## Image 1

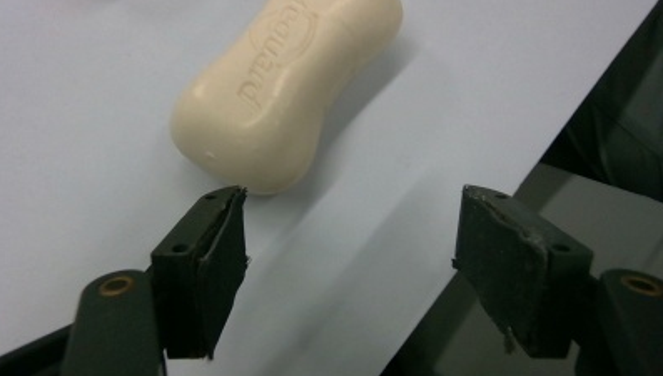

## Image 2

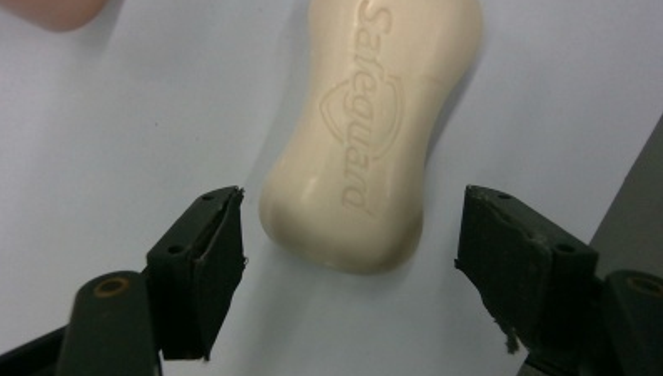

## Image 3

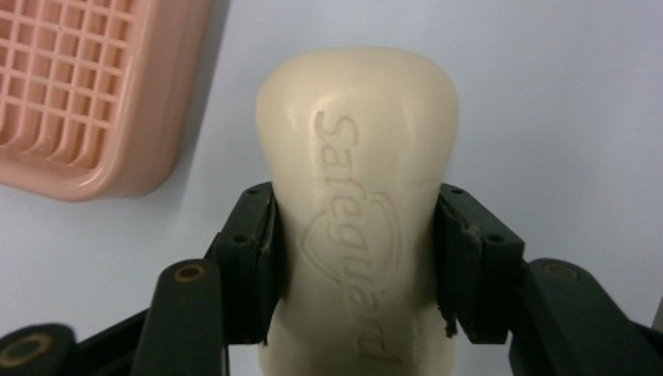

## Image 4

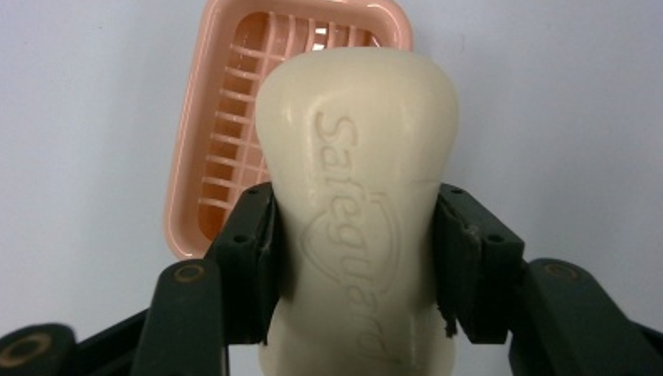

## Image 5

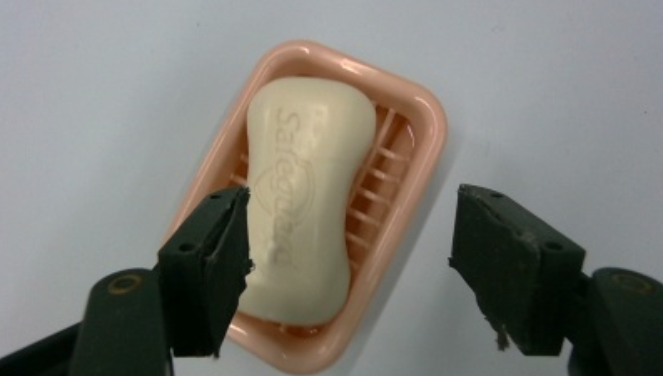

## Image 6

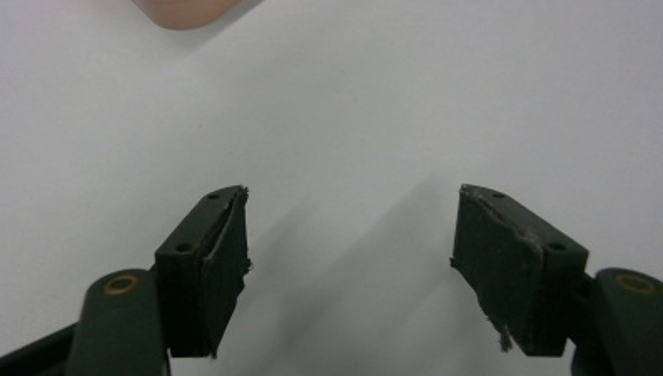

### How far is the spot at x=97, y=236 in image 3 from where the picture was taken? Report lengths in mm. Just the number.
148

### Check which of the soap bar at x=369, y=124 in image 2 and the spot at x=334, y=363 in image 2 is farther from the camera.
spot at x=334, y=363 in image 2

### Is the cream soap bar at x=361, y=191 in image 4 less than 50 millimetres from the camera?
No

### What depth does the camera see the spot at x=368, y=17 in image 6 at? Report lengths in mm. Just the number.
148

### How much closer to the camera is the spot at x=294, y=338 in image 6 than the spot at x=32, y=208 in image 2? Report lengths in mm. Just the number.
31

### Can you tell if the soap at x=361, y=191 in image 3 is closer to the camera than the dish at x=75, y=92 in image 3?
Yes

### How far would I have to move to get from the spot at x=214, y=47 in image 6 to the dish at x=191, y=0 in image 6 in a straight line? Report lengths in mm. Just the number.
18

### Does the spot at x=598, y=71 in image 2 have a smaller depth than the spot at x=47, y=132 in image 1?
Yes

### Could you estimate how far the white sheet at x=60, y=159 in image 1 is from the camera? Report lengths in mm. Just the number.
136

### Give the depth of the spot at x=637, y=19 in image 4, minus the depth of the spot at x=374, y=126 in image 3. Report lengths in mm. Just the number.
79

